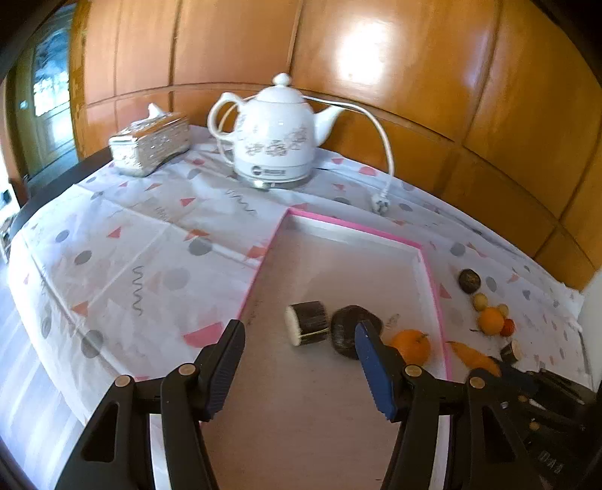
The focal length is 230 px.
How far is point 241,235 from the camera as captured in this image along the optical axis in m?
0.279

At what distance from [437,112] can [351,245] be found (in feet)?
1.142

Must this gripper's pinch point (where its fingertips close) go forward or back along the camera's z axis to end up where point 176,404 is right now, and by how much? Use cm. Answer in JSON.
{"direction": "back", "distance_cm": 7.7}

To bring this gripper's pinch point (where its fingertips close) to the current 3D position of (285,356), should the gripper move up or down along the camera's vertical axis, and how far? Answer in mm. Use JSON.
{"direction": "down", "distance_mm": 43}

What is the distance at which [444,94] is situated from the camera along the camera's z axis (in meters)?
0.294

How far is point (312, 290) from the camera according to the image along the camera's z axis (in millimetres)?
235

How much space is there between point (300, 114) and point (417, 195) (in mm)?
288

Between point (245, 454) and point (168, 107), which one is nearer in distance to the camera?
point (245, 454)

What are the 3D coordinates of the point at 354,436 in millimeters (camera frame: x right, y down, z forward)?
(43, 135, 138)

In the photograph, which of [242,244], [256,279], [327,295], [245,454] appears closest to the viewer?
[245,454]

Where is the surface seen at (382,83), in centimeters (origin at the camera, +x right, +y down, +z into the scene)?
(16.5, -35.1, 33.2)

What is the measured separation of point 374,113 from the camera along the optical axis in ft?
1.268

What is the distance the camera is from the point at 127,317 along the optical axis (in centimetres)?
17.5

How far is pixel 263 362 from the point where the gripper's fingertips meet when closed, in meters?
0.070

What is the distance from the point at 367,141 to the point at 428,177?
0.511 feet

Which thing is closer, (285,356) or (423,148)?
(285,356)

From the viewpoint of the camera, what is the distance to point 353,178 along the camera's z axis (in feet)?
1.459

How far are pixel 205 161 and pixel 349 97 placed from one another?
327 mm

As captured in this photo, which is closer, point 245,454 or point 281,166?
point 245,454

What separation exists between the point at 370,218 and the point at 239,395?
0.284 metres

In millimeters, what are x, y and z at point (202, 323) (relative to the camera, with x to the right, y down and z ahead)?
(-88, 56, 192)

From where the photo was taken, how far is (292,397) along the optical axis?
157 millimetres

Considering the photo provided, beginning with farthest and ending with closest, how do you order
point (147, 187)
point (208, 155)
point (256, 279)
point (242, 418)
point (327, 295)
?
point (208, 155), point (147, 187), point (327, 295), point (256, 279), point (242, 418)

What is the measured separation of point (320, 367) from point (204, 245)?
0.187 m

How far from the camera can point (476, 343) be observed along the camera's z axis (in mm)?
218

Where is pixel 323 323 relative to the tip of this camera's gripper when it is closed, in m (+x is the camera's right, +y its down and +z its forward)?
(0.019, 0.013, 0.042)

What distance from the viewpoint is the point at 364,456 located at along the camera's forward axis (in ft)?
0.413
